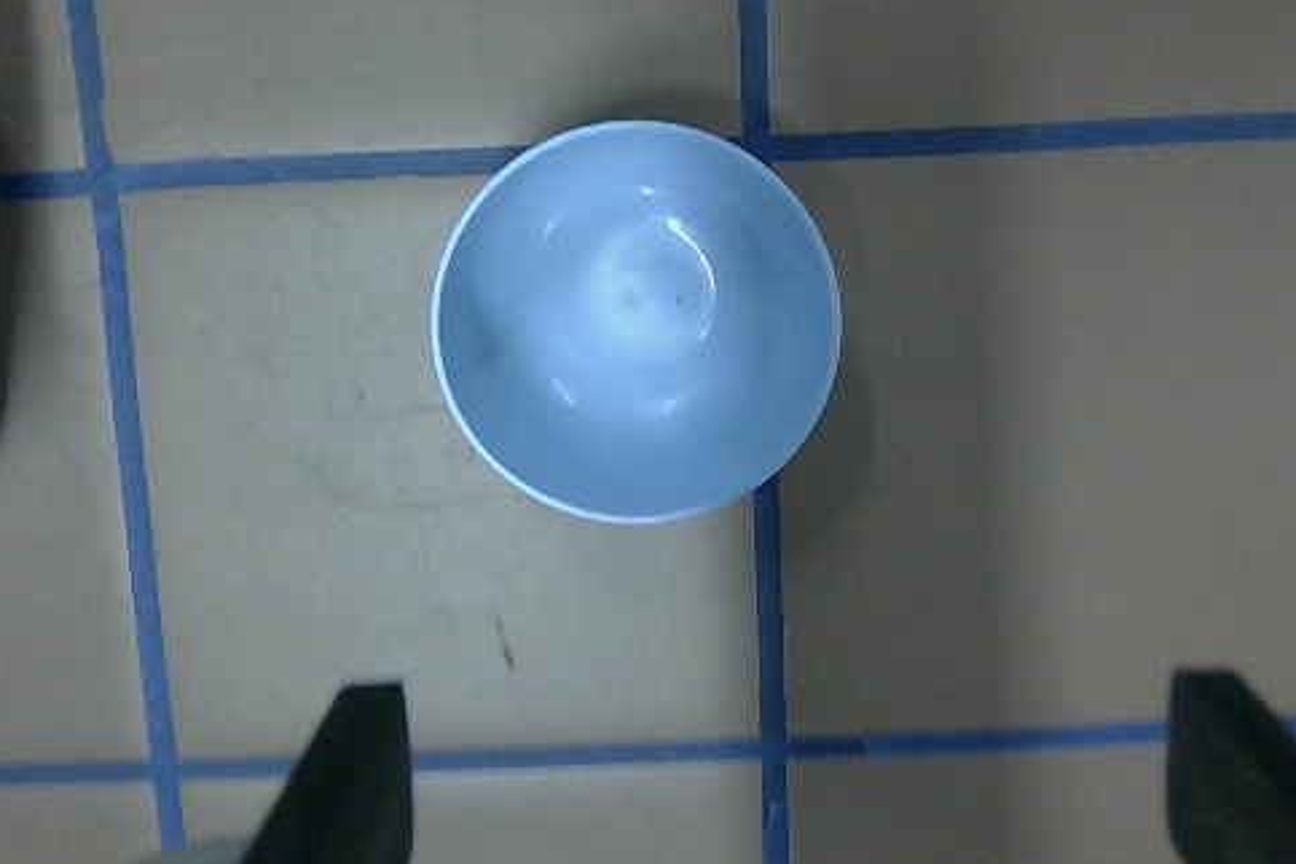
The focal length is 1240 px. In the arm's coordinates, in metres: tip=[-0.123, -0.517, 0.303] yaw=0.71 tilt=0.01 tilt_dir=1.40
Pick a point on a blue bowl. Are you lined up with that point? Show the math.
Blue bowl: at (637, 315)
Going straight down, the gripper lands at: (717, 322)
Error right in the image ≈ -0.029 m
Error up in the image ≈ 0.003 m
Image right, in the arm's axes = (cos(yaw), sin(yaw)) = (cos(0.71), sin(0.71)) = (0.758, 0.652)
Image up, in the arm's axes = (-sin(yaw), cos(yaw)) = (-0.652, 0.758)
Move = error right × image right + error up × image up = -0.029 × (0.758, 0.652) + 0.003 × (-0.652, 0.758) = (-0.024, -0.017) m
Target = tip + move = (-0.123, -0.517) + (-0.024, -0.017) = (-0.147, -0.534) m
Distance to move = √((-0.024)² + (-0.017)²) = 0.029 m
Lined up (within 0.02 m)? 0.029 ≥ 0.02, so no
